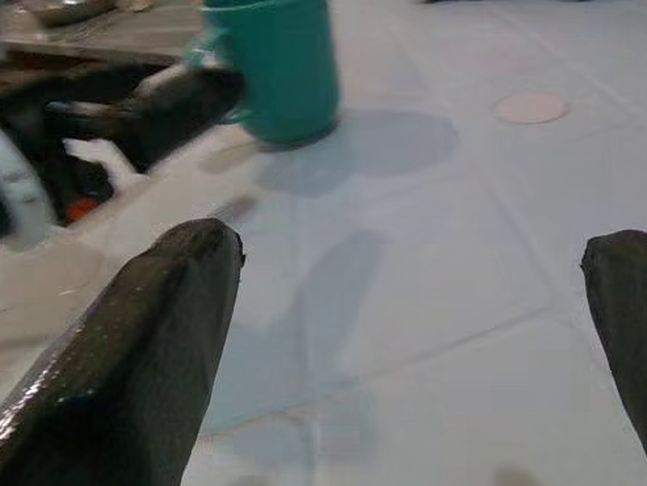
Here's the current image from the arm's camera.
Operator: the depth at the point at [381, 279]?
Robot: 24.3 centimeters
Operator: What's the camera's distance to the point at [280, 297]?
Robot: 24.7 centimeters
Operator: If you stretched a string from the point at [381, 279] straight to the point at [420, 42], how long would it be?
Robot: 32.1 centimeters
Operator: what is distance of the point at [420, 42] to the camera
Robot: 48.2 centimeters
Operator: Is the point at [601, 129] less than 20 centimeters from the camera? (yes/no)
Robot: no
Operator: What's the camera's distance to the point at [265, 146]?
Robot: 36.9 centimeters
